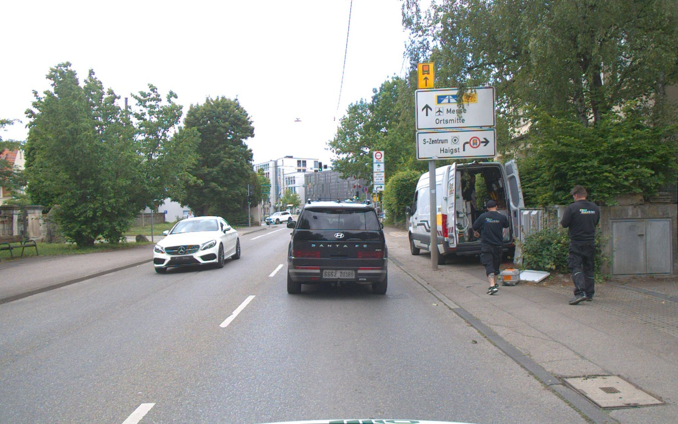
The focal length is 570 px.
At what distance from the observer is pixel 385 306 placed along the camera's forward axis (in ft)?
31.1

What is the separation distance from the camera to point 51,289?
42.9 ft

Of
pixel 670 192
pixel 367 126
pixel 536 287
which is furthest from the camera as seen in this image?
pixel 367 126

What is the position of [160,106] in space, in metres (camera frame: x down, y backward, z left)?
(-4.54, -26.70, 8.64)

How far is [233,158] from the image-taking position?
4990 centimetres

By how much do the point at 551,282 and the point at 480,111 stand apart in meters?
5.00

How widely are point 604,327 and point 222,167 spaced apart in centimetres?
4511

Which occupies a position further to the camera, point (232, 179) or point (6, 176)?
point (232, 179)

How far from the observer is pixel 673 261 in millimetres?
11309

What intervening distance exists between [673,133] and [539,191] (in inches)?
118

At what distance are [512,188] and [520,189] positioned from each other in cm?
73

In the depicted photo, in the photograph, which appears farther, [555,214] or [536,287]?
[555,214]

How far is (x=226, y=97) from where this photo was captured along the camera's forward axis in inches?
2108

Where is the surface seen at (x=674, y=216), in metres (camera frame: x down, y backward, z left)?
(0.15, -11.29, -6.52)

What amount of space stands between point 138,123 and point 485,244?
2012 cm

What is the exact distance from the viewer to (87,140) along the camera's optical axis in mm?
22089

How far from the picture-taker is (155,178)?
26.4 m

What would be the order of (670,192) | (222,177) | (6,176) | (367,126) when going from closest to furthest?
(670,192) → (6,176) → (222,177) → (367,126)

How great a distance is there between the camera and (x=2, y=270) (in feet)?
53.5

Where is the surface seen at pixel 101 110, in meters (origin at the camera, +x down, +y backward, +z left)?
(-4.03, -24.51, 10.47)

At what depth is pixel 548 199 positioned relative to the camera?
12.7 meters

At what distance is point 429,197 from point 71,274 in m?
10.2

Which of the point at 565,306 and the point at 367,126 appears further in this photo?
the point at 367,126
